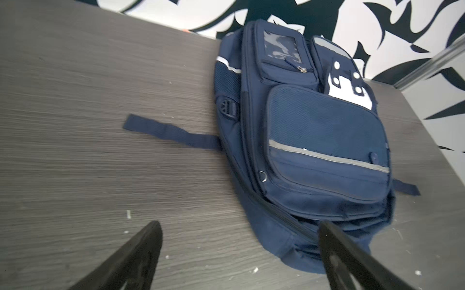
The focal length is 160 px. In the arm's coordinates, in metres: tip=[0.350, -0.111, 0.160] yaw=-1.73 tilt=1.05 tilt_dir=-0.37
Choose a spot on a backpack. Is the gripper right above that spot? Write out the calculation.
Backpack: at (314, 138)
Spot straight below the gripper: (199, 239)
Gap right in the picture: about 0.144 m
Gap up in the picture: about 0.123 m
Picture right, in the arm's axes = (cos(yaw), sin(yaw)) = (cos(-1.73), sin(-1.73)) = (-0.159, -0.987)
Picture up, in the arm's axes = (-sin(yaw), cos(yaw)) = (0.987, -0.159)
Move = gap right * picture right + gap up * picture up = 0.144 * (-0.159, -0.987) + 0.123 * (0.987, -0.159) = (0.099, -0.162) m
Goal = tip + move = (0.350, -0.111) + (0.099, -0.162) = (0.449, -0.273) m
Distance to move = sqrt(0.099^2 + (-0.162)^2) = 0.190 m
Lined up (within 0.02 m)? 0.190 >= 0.02, so no
